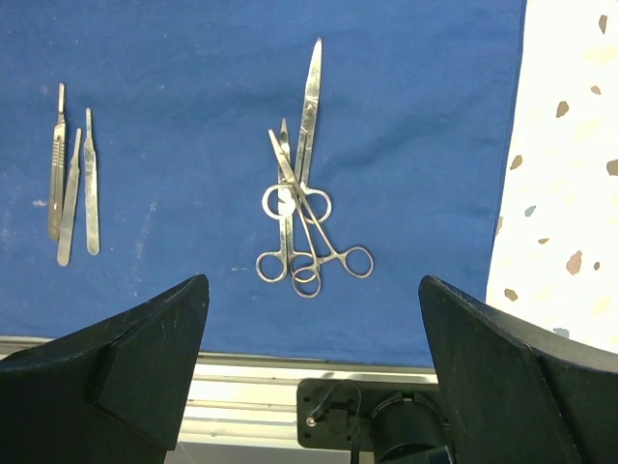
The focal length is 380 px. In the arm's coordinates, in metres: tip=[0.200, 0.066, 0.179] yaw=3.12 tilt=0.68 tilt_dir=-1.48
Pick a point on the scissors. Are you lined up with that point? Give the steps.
Scissors: pixel (299, 197)
Going straight down, the gripper lands at: (334, 218)
Offset right in the picture ~ -0.027 m
Offset up in the picture ~ 0.016 m
Picture right, in the arm's axes = (cos(yaw), sin(yaw)) = (cos(3.12), sin(3.12)) = (-1.000, 0.022)
Picture up, in the arm's axes = (-sin(yaw), cos(yaw)) = (-0.022, -1.000)
Move = offset right * picture right + offset up * picture up = -0.027 * (-1.000, 0.022) + 0.016 * (-0.022, -1.000) = (0.027, -0.017) m
Target = tip + move = (0.200, 0.066) + (0.027, -0.017) = (0.227, 0.049) m
Distance to move = sqrt(0.027**2 + (-0.017)**2) = 0.032 m
Lined up (within 0.02 m)? 0.032 >= 0.02, so no
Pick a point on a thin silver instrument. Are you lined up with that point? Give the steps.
Thin silver instrument: pixel (73, 168)
Going straight down, the gripper lands at: (334, 218)
Offset right in the picture ~ -0.217 m
Offset up in the picture ~ 0.039 m
Picture right, in the arm's axes = (cos(yaw), sin(yaw)) = (cos(3.12), sin(3.12)) = (-1.000, 0.022)
Picture up, in the arm's axes = (-sin(yaw), cos(yaw)) = (-0.022, -1.000)
Move = offset right * picture right + offset up * picture up = -0.217 * (-1.000, 0.022) + 0.039 * (-0.022, -1.000) = (0.216, -0.044) m
Target = tip + move = (0.200, 0.066) + (0.216, -0.044) = (0.416, 0.022) m
Distance to move = sqrt(0.216**2 + (-0.044)**2) = 0.220 m
Lined up (within 0.02 m)? 0.220 >= 0.02, so no
